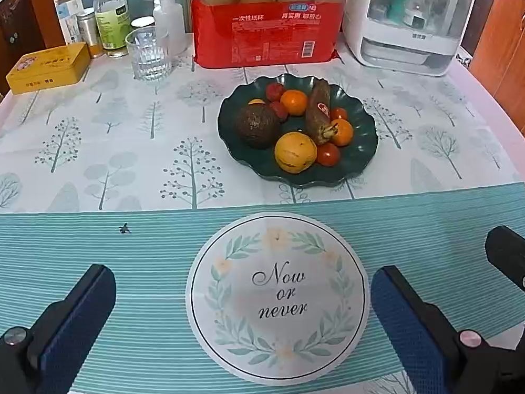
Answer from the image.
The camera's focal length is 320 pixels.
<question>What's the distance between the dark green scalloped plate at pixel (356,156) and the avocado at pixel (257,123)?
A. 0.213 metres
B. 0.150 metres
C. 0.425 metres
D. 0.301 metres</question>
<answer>B</answer>
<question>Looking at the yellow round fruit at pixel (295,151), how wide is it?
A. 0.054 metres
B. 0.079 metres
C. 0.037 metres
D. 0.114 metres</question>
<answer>A</answer>
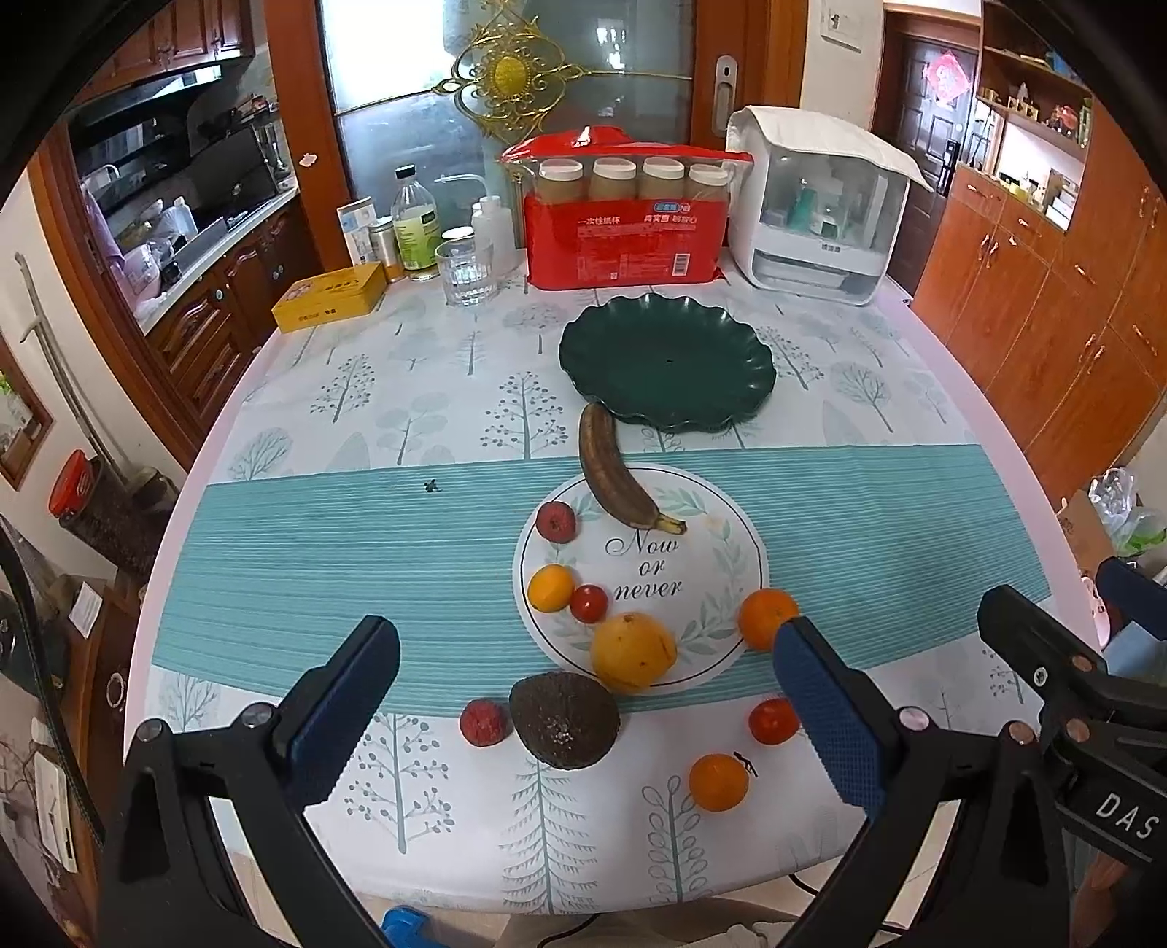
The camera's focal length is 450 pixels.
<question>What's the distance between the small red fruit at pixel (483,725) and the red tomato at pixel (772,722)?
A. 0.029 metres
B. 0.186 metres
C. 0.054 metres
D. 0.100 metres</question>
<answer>B</answer>
